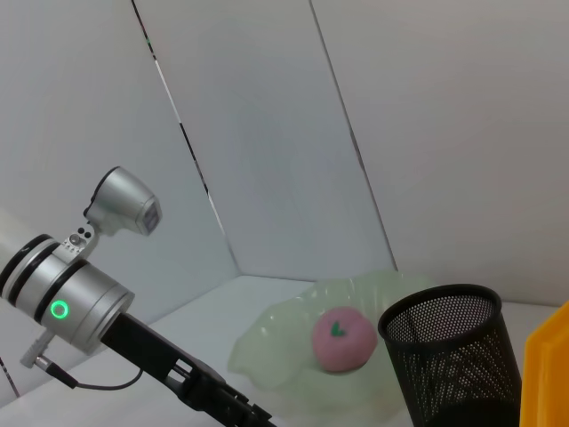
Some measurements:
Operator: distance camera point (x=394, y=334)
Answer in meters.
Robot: 0.388
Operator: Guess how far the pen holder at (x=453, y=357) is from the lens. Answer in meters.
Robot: 0.327
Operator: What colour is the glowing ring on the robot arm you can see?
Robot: The glowing ring is green.
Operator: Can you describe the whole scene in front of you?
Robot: A silver and black robot arm reaches in from the left over a white surface with pale walls behind it. A wavy-edged pale green plate holds a round pink object, with a black mesh container beside it. Part of a yellow-orange object shows at the right edge.
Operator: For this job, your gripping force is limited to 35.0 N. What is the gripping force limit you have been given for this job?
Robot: 35.0 N
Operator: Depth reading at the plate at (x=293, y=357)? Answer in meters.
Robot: 0.568
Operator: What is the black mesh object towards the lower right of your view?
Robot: A mesh pen holder
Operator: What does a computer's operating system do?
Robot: It manages the computer's hardware and lets other programs run on it.
